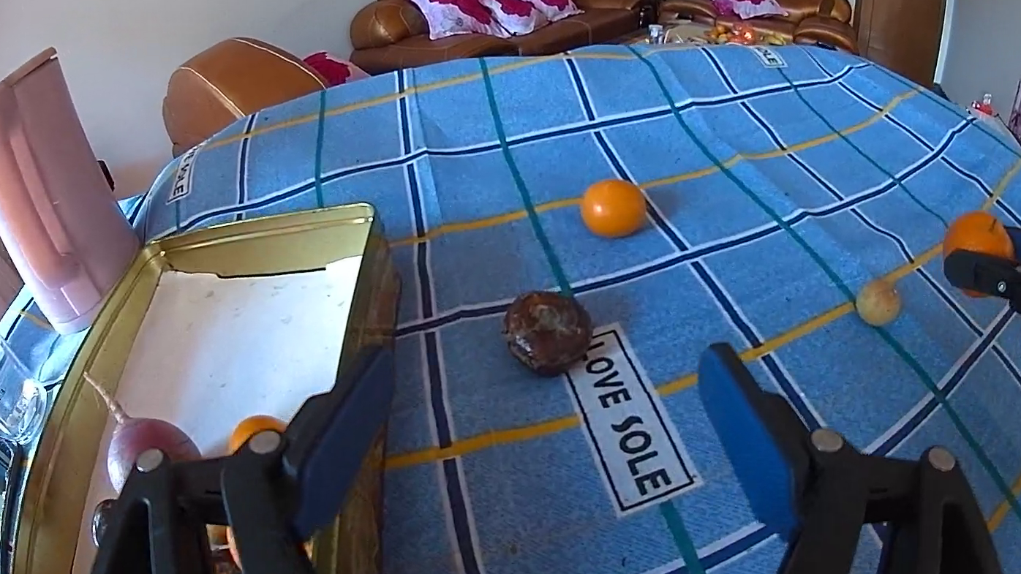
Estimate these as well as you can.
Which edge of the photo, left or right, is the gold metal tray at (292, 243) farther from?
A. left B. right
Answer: B. right
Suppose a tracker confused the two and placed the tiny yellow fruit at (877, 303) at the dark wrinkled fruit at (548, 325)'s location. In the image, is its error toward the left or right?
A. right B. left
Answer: B. left
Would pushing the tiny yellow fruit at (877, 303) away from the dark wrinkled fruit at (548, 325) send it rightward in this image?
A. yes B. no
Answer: A. yes
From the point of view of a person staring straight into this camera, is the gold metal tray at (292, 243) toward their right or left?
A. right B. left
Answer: A. right
